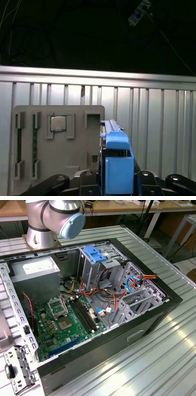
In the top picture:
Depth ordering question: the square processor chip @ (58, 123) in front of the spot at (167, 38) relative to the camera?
yes
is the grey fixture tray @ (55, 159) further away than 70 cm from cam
no
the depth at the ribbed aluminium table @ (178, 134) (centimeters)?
The distance between the lens and the ribbed aluminium table @ (178, 134) is 40.2 cm.
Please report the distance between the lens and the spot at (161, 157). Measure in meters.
The spot at (161, 157) has a depth from the camera of 0.398 m.
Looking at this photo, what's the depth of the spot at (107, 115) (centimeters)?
The camera sees the spot at (107, 115) at a depth of 39.4 cm.
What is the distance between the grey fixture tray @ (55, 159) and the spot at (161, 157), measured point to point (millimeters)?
Measured in 3D, the distance from the grey fixture tray @ (55, 159) to the spot at (161, 157) is 259 mm.
